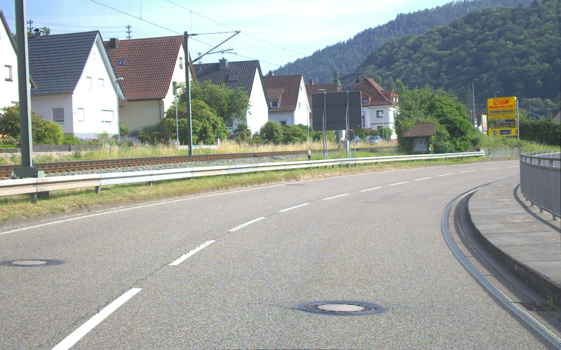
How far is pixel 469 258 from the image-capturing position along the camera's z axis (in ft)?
47.1

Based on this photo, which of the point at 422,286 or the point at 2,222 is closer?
the point at 422,286

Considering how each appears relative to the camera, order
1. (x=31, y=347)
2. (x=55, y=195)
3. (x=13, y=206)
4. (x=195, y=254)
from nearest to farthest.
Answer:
(x=31, y=347)
(x=195, y=254)
(x=13, y=206)
(x=55, y=195)

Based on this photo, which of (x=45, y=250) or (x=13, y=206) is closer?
(x=45, y=250)

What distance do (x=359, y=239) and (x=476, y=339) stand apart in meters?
9.14

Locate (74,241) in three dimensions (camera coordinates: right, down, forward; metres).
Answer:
(-3.22, 1.10, 15.79)

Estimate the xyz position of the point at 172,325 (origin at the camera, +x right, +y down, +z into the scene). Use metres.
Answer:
(-0.91, 1.31, 8.61)

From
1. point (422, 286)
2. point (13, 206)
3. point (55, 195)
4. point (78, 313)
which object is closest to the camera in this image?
point (78, 313)

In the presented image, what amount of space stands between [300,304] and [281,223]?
1053cm

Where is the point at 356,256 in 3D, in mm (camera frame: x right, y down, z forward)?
(1120, 1220, 14443)

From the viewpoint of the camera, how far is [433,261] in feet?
46.1

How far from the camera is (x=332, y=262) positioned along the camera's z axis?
13.6 m

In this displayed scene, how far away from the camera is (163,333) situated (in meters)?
8.30

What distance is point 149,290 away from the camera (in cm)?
1066

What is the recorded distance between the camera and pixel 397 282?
11680mm

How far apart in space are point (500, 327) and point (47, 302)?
14.2 feet

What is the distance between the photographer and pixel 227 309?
31.3ft

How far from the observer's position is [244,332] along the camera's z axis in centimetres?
825

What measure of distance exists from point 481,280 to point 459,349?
13.9 feet

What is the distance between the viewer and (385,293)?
35.4 feet

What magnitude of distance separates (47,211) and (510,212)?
990 cm

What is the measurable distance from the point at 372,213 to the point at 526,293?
42.6ft
